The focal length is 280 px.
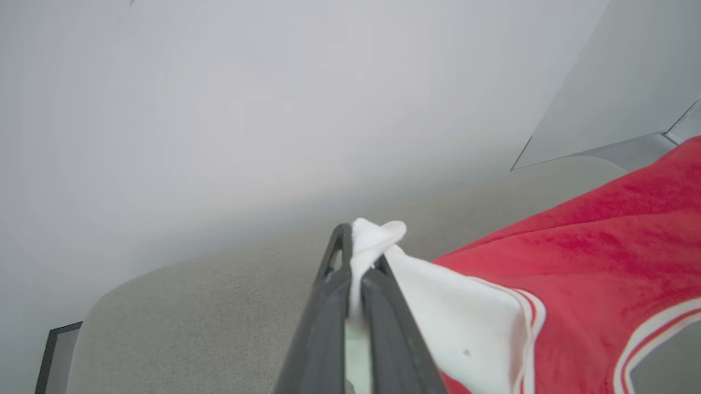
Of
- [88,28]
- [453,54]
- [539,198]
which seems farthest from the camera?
[539,198]

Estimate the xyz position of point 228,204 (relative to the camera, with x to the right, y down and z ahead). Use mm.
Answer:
(-228, 13, 540)

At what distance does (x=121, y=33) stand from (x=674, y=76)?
48.41 inches

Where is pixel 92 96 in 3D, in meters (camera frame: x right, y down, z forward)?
(-0.323, -0.126, 0.346)

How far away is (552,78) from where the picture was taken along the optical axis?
56.1 centimetres

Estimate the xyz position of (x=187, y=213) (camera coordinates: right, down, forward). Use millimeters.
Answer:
(-298, 30, 527)

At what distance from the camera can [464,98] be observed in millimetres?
529

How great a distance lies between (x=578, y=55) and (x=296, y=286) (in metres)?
0.692

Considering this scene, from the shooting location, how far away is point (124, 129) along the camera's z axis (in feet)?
1.271

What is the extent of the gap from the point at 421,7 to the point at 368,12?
0.079m

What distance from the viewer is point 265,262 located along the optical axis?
1.521 feet

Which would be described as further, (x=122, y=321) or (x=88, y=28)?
(x=122, y=321)

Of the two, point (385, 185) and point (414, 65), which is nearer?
point (414, 65)

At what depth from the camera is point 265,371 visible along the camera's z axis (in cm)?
36.3

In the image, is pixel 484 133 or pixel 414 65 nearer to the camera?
pixel 414 65

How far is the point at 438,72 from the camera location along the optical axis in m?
0.472

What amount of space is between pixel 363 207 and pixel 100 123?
48.6 cm

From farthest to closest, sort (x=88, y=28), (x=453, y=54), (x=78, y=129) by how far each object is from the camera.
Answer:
(x=453, y=54)
(x=78, y=129)
(x=88, y=28)

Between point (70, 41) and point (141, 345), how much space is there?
1.277 feet

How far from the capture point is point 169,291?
17.35 inches

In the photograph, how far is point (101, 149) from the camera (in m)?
0.396

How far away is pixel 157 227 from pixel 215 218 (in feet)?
0.333

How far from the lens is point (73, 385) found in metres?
0.367
